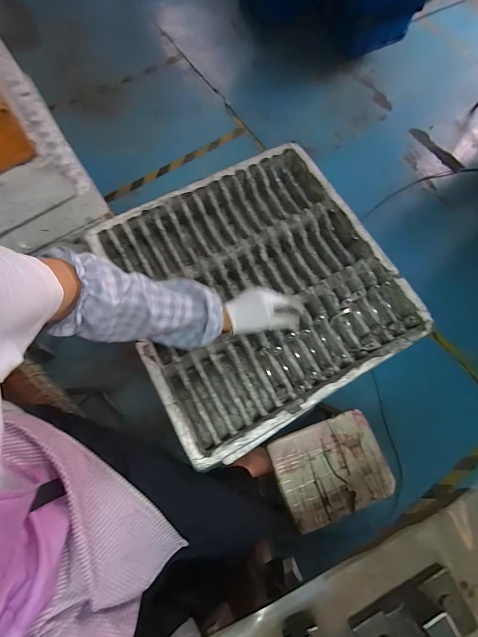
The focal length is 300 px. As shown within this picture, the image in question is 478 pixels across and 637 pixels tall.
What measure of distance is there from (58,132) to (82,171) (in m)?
0.115

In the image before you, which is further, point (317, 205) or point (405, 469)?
point (405, 469)

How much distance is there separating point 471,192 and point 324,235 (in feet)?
4.680

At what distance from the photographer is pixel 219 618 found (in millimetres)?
398

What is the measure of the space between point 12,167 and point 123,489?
0.530 meters

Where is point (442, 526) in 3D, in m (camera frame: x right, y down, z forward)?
(0.260, 0.266, 0.385)

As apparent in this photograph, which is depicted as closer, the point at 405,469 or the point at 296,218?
the point at 296,218

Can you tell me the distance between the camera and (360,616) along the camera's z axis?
0.353 metres

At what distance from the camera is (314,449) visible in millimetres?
782

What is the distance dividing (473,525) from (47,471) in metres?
0.563

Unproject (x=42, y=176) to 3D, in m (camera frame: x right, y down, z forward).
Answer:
(-0.328, -0.238, 0.505)

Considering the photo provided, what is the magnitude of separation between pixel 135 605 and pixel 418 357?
1363 mm

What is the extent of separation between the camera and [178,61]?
185.7cm

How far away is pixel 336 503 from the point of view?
29.36 inches

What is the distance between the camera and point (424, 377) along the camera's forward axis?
132.0cm

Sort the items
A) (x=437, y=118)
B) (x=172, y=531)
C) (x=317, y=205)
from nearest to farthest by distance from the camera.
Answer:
(x=172, y=531) → (x=317, y=205) → (x=437, y=118)

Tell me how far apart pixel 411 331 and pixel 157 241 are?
1.950 feet

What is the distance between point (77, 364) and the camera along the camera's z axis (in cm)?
123.2

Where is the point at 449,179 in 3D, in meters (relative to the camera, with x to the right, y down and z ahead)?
(1.120, -0.740, 1.602)

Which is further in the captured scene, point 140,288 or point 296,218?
point 296,218

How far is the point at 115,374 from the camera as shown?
49.05 inches

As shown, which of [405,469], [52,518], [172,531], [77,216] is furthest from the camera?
[405,469]

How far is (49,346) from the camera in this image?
3.924 ft
